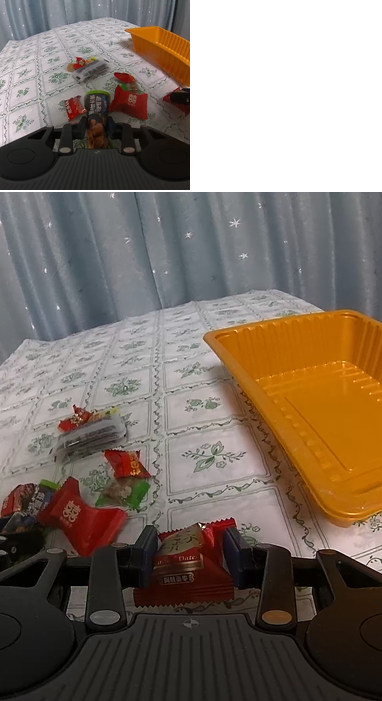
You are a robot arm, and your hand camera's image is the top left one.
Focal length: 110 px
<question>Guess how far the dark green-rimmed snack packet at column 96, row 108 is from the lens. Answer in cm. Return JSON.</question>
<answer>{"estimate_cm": 16}</answer>
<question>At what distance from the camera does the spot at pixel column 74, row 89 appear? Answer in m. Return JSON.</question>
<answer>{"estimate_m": 0.22}</answer>
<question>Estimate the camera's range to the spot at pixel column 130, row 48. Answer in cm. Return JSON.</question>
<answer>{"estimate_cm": 33}</answer>
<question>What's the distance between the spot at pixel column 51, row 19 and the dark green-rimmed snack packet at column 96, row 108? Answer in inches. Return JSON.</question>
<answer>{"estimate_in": 28}</answer>
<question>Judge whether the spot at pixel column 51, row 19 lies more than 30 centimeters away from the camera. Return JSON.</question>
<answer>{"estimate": true}</answer>
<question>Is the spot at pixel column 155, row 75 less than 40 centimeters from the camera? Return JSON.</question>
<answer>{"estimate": true}</answer>
